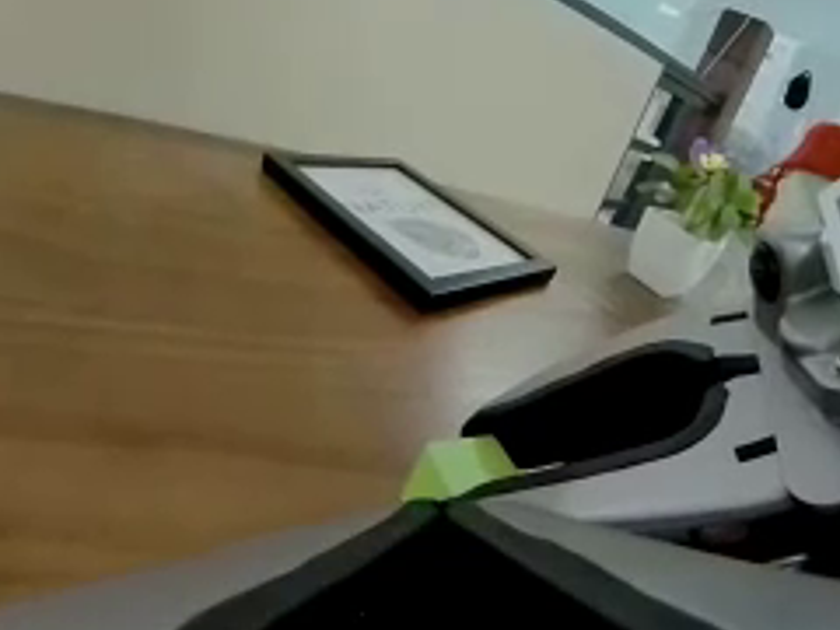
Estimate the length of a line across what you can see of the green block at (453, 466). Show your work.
Real size ≈ 3.5 cm
Edge pixels: (406, 478), (505, 454)
Size in pixels = √((505 - 406)² + (478 - 454)²) = 102 px
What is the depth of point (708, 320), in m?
0.173
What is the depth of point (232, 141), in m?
0.450
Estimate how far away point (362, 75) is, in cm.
62.8
